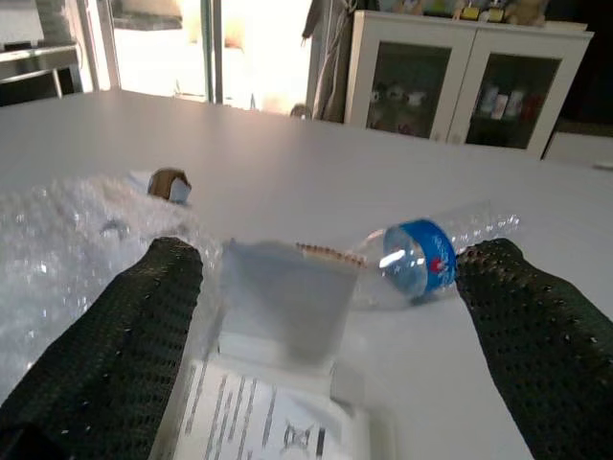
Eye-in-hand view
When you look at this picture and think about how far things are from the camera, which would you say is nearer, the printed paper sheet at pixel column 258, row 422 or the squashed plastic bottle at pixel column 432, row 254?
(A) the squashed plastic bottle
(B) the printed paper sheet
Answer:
B
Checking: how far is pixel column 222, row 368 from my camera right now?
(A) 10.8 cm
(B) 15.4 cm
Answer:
B
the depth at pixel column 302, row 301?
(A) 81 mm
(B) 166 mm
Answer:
B
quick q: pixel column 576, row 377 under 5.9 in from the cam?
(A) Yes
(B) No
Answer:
A
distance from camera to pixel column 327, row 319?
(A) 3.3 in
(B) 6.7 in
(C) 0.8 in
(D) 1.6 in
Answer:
B
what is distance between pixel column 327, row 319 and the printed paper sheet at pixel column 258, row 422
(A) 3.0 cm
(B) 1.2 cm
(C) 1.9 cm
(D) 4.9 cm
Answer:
D
